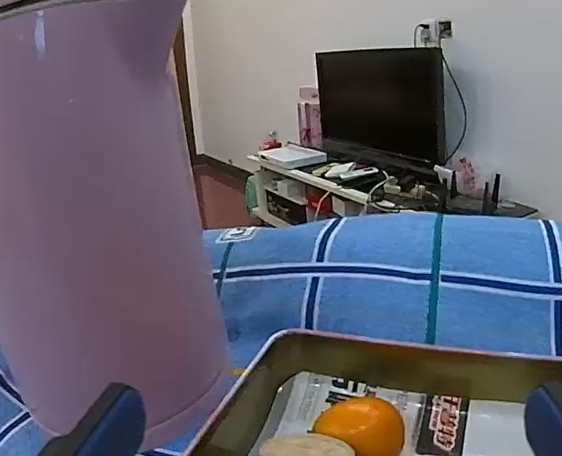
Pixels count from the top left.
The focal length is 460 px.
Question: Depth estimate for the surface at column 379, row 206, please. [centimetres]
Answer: 152.9 cm

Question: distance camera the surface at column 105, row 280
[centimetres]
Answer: 19.2 cm

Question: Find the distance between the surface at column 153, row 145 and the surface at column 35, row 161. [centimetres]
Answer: 5.5 cm

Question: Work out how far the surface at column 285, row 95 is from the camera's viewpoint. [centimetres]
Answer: 277.5 cm

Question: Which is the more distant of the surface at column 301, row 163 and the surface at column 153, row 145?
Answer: the surface at column 301, row 163

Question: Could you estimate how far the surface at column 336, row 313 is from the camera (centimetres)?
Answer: 27.9 cm

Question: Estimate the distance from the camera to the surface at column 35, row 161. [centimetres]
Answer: 16.7 cm

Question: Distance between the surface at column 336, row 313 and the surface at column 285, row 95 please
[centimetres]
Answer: 264.6 cm

